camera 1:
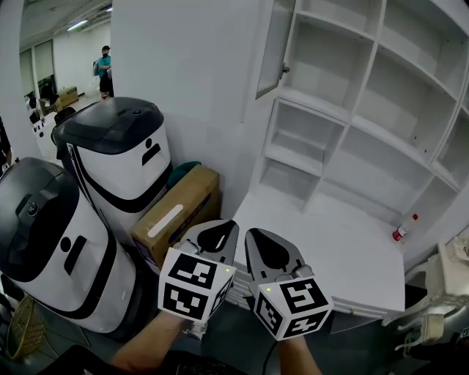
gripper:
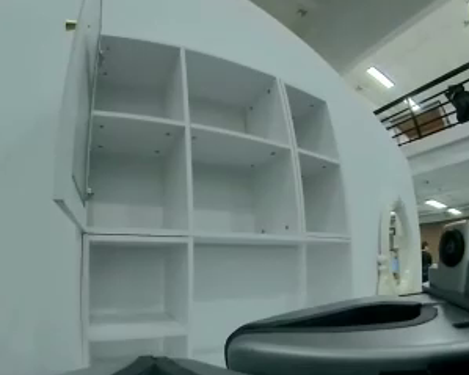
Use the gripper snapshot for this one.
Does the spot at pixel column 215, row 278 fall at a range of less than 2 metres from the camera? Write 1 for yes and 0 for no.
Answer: 1
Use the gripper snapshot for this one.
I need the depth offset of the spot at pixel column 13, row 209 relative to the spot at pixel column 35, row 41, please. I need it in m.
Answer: -0.20 metres
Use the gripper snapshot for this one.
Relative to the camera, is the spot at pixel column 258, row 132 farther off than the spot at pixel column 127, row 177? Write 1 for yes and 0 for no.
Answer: 1
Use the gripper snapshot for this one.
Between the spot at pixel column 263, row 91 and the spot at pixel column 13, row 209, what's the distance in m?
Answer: 1.06 metres
